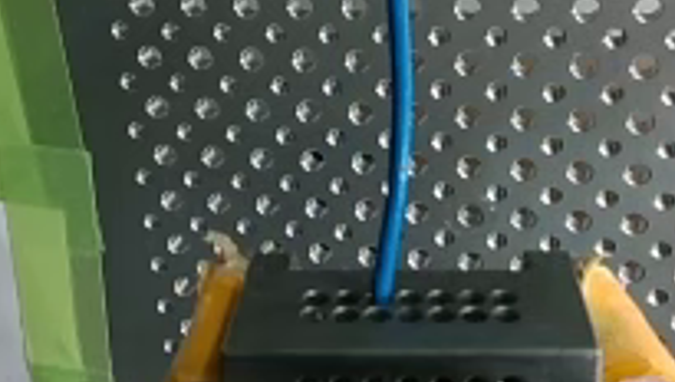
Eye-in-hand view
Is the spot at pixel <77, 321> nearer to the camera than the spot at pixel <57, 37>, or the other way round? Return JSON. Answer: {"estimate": "spot at pixel <57, 37>"}
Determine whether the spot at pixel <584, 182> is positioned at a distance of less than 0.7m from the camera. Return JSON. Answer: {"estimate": true}
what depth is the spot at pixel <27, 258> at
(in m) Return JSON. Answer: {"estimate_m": 0.429}
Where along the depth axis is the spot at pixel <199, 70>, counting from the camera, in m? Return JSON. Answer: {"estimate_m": 0.371}
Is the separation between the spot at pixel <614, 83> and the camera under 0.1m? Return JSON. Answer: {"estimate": false}
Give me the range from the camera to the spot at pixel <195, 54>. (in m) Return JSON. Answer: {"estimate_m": 0.370}
